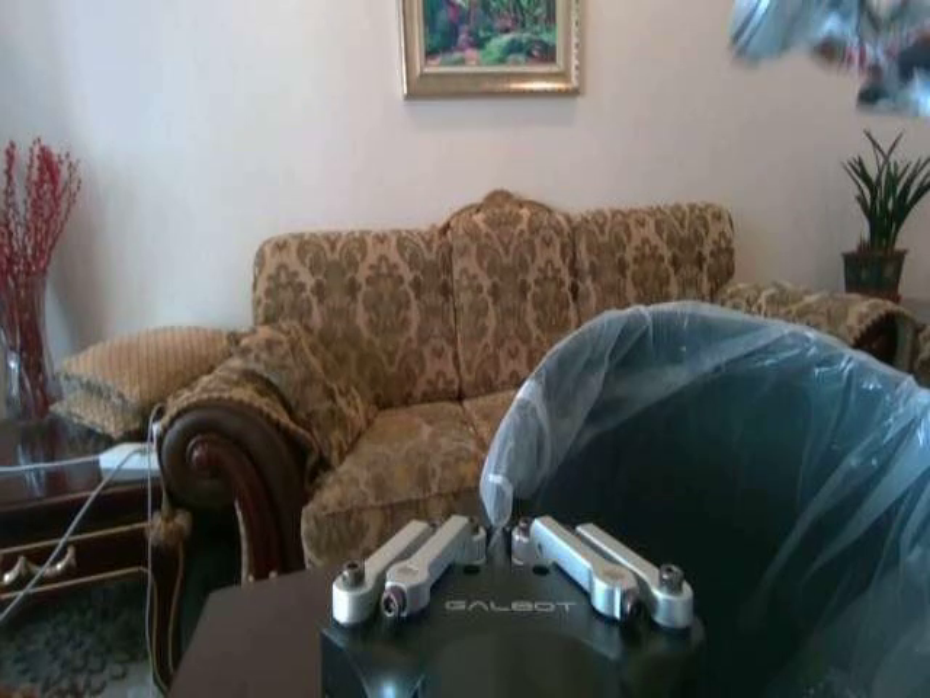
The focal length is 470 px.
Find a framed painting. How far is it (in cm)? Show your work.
Location: (467, 47)
Opposite edges: (401, 48), (580, 48)
Apparent span = 580 - 401 = 179 px
Physical span ≈ 80.3 cm
Distance = focal length · physical span / apparent span = 470 · 80.3 / 179 = 210.8 cm
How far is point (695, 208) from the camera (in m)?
2.072
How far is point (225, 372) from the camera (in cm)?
130.4
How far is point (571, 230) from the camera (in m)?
1.992
